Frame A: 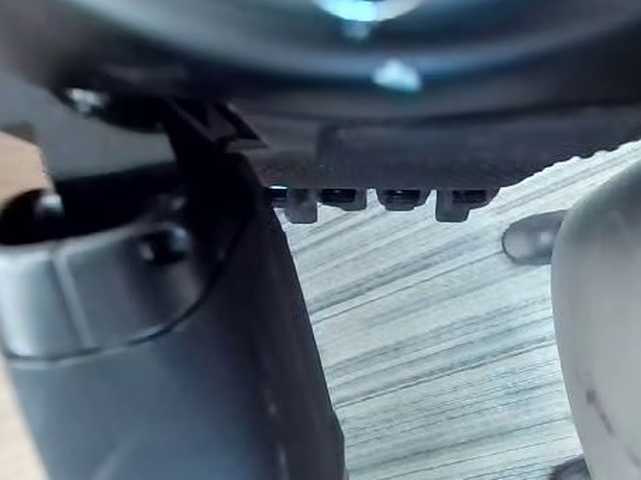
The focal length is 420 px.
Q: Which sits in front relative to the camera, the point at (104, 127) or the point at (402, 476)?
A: point at (104, 127)
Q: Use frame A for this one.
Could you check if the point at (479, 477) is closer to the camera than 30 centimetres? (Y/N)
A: N
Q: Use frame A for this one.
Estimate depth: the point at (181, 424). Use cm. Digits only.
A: 6.1
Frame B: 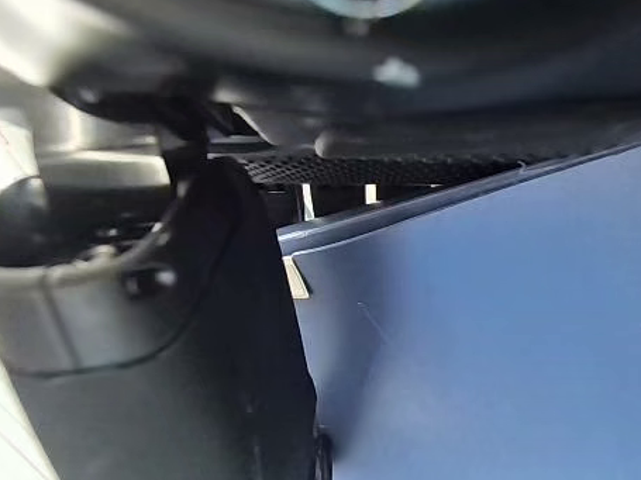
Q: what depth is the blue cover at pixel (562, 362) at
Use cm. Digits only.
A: 10.1
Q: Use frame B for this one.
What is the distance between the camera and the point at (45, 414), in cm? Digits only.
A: 6.2
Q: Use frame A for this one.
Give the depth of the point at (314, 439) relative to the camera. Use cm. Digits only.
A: 7.7
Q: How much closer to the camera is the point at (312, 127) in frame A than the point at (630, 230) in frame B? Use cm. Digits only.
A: 3.0
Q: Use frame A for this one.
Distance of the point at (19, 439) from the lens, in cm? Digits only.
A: 75.3
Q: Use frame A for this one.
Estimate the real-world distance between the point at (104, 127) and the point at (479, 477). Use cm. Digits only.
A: 68.0
